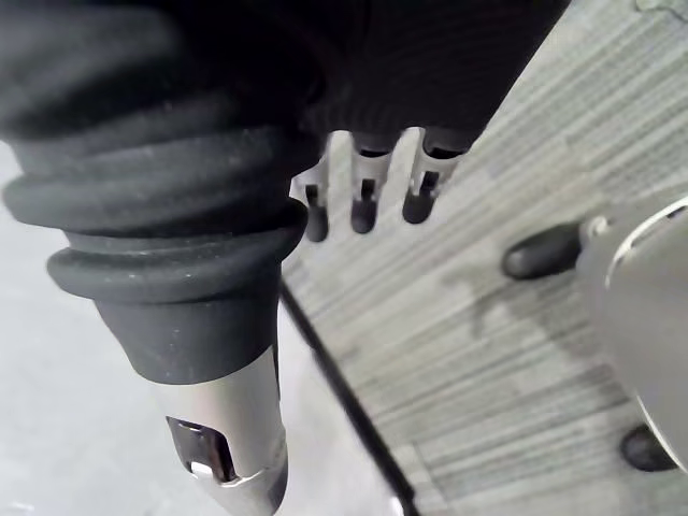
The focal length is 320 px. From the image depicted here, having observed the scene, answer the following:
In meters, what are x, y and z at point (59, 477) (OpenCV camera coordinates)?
(-0.262, 0.196, 0.306)

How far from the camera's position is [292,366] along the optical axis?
0.621m

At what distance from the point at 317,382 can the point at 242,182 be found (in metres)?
0.639

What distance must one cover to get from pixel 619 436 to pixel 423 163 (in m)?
0.599

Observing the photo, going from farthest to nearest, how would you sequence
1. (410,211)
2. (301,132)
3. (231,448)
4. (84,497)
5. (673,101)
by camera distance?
(673,101)
(84,497)
(410,211)
(231,448)
(301,132)

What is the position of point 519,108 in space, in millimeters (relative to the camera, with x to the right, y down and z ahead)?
(294, -260, 518)

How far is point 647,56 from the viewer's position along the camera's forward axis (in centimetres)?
44.3

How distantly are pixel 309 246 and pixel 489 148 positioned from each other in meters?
0.390

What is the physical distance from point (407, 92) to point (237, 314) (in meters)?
0.065

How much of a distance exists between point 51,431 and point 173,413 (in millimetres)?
372

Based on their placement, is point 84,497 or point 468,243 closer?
point 84,497

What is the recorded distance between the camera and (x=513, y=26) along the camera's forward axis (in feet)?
0.206

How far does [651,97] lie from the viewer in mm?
443

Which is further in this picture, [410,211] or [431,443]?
[431,443]

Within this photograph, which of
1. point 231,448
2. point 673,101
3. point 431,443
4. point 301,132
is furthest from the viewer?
point 431,443

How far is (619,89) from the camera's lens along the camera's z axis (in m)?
0.460

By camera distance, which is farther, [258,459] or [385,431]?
[385,431]

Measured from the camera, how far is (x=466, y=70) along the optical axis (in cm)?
7.2

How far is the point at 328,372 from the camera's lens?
2.245 feet

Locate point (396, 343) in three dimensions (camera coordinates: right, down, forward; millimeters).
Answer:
(121, 143, 645)

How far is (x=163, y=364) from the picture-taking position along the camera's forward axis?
67 millimetres

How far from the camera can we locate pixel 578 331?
19.75 inches

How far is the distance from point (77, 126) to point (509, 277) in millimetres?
591
